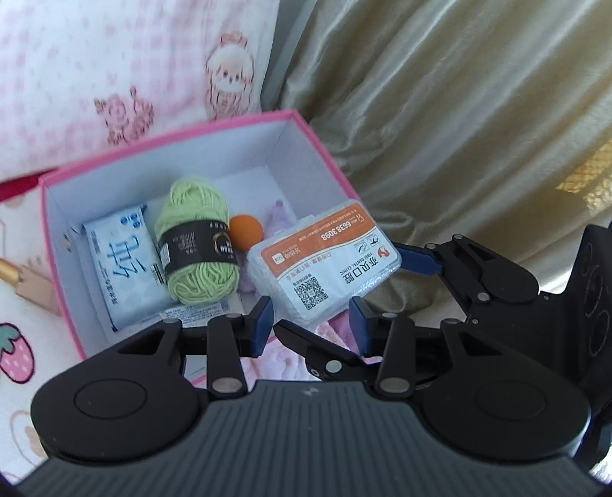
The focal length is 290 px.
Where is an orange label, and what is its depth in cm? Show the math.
Location: (347, 225)
Endpoints: (310, 225), (323, 250)
Size in pixels = √((323 - 310)² + (250 - 225)²) = 28 px
Real size ≈ 1.7 cm
Depth = focal length × real size / size in pixels = 290 × 1.7 / 28 = 17.6 cm
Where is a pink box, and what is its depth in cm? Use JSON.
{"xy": [260, 159], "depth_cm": 37.9}
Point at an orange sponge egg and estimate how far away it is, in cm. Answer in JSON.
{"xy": [245, 228], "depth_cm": 30.5}
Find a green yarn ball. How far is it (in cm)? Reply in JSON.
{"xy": [192, 199], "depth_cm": 25.6}
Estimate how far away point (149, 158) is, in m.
0.24
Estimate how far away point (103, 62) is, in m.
0.23
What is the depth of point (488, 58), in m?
0.34
